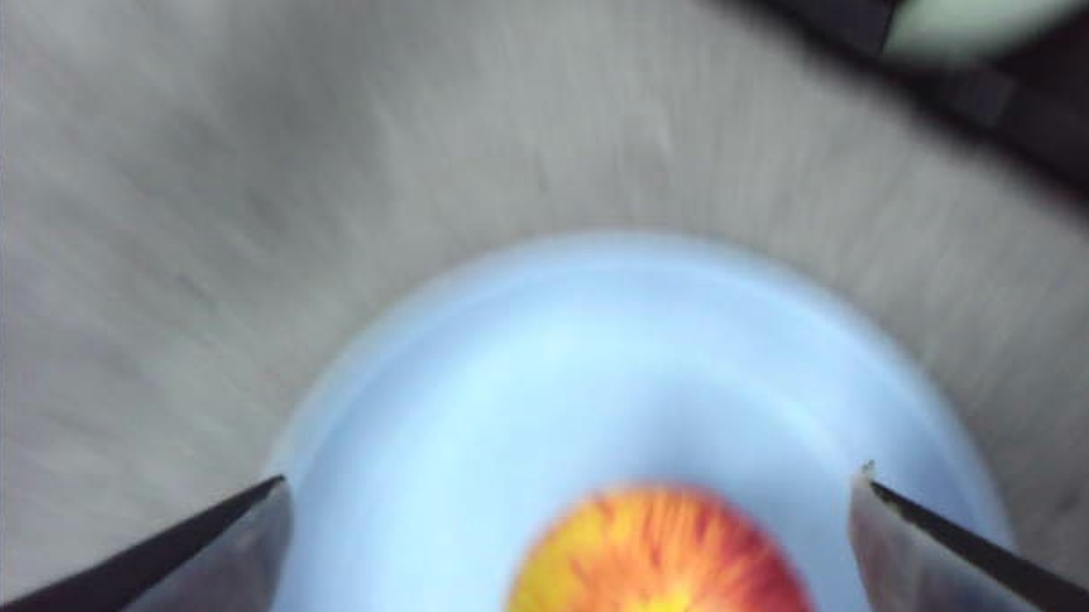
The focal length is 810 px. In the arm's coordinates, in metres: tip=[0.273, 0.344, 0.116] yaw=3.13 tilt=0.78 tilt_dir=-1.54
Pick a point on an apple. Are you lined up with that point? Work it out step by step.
Apple: at (657, 609)
Spot straight below the gripper: (585, 547)
Error right in the image ≈ 0.015 m
Error up in the image ≈ -0.013 m
Image right, in the arm's axes = (cos(yaw), sin(yaw)) = (cos(3.13), sin(3.13)) = (-1.000, 0.012)
Image up, in the arm's axes = (-sin(yaw), cos(yaw)) = (-0.012, -1.000)
Move = error right × image right + error up × image up = 0.015 × (-1.000, 0.012) + (-0.013) × (-0.012, -1.000) = (-0.015, 0.013) m
New position = tip + move = (0.273, 0.344) + (-0.015, 0.013) = (0.258, 0.357) m
Length of the move = √((-0.015)² + 0.013²) = 0.01985 m
Lined up (within 0.02 m)? 0.01985 < 0.02, so yes
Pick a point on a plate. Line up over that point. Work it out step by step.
Plate: at (564, 367)
Spot straight below the gripper: (585, 547)
Error right in the image ≈ -0.009 m
Error up in the image ≈ 0.063 m
Image right, in the arm's axes = (cos(yaw), sin(yaw)) = (cos(3.13), sin(3.13)) = (-1.000, 0.012)
Image up, in the arm's axes = (-sin(yaw), cos(yaw)) = (-0.012, -1.000)
Move = error right × image right + error up × image up = -0.009 × (-1.000, 0.012) + 0.063 × (-0.012, -1.000) = (0.008, -0.063) m
New position = tip + move = (0.273, 0.344) + (0.008, -0.063) = (0.281, 0.281) m
Length of the move = √(0.008² + (-0.063)²) = 0.064 m
Lined up already (within 0.02 m)? 0.064 ≥ 0.02, so no
